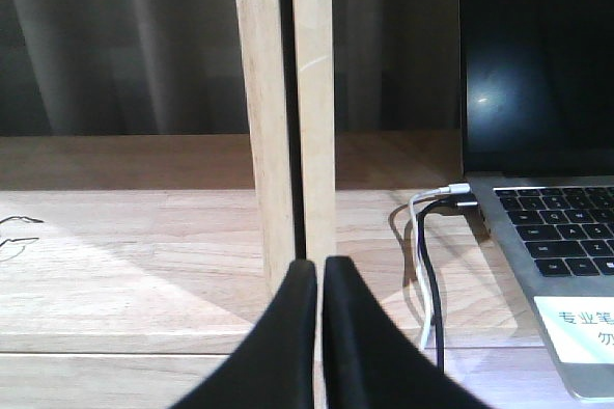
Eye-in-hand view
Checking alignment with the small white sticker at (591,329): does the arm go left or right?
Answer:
Should be right.
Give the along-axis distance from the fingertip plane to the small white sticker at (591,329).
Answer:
Around 5.7 inches forward.
